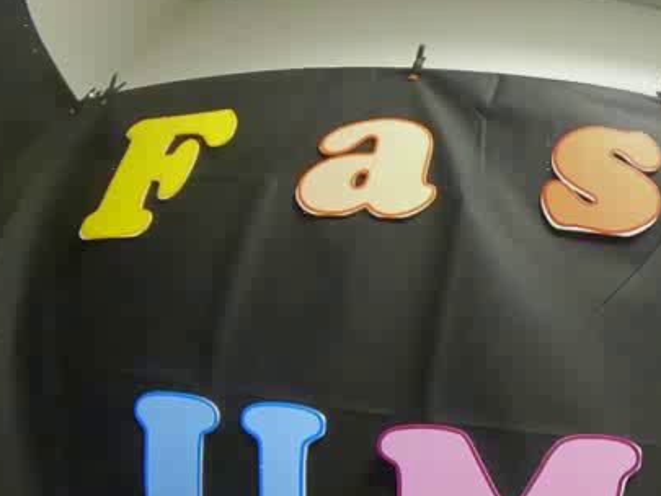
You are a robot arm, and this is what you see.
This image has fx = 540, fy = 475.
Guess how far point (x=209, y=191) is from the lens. 103.5 centimeters
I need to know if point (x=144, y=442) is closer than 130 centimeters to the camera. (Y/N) Y
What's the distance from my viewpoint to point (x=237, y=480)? 77.9 centimeters
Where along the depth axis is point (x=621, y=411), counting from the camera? 63.3 centimeters
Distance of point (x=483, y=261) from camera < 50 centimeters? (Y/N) N
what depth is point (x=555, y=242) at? 83.7 centimeters
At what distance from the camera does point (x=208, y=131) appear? 114.0 centimeters
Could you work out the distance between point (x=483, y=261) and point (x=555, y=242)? 13.4 centimeters
